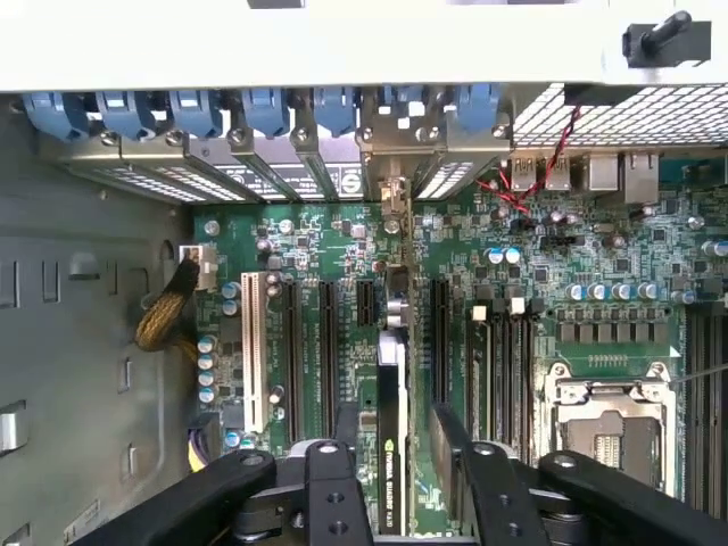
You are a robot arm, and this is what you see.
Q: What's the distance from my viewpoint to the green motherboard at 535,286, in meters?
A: 0.249
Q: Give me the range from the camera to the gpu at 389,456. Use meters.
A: 0.183
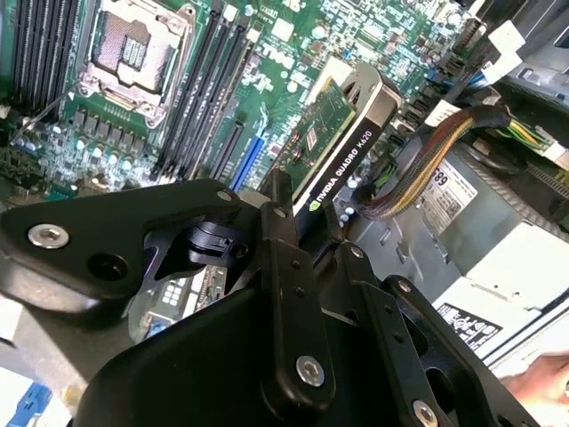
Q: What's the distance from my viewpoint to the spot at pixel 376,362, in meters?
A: 0.076
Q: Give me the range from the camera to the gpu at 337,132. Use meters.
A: 0.124
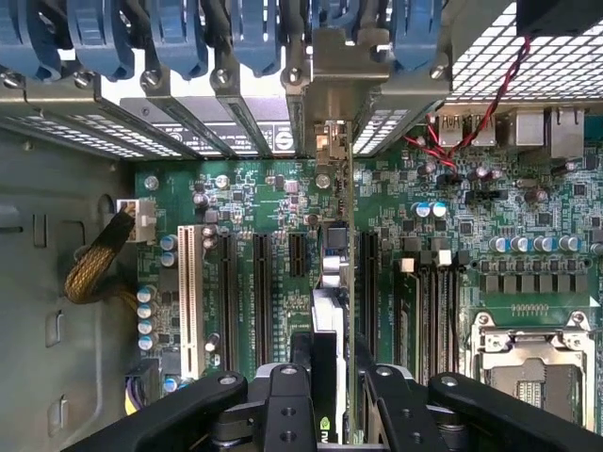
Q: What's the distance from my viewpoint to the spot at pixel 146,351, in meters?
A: 0.215
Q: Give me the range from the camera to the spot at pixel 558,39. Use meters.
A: 0.115
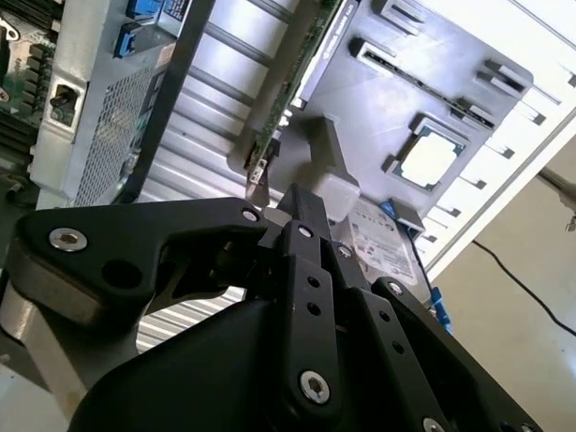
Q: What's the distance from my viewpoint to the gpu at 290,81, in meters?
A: 0.282
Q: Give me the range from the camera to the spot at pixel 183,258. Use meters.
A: 0.098
